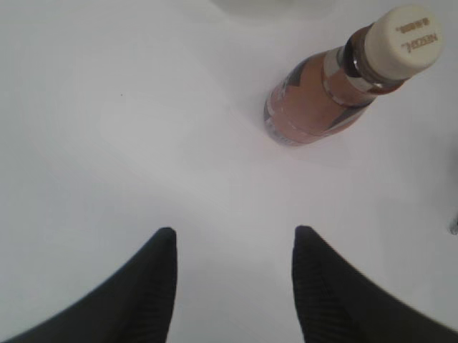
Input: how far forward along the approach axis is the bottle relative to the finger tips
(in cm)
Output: 10.5
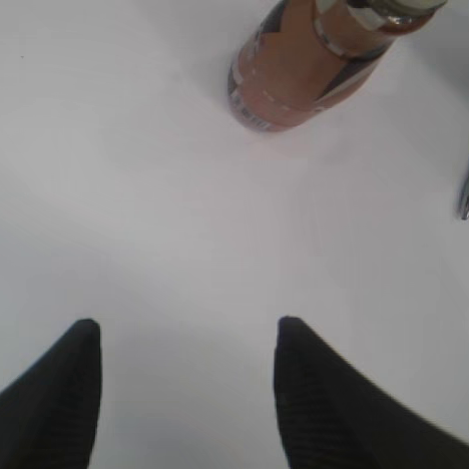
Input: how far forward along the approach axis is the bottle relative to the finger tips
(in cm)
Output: 11.7
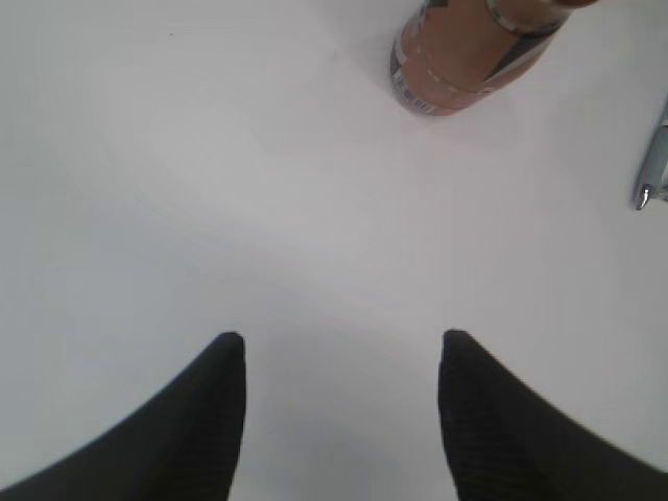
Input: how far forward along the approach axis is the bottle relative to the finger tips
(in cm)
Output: 12.9
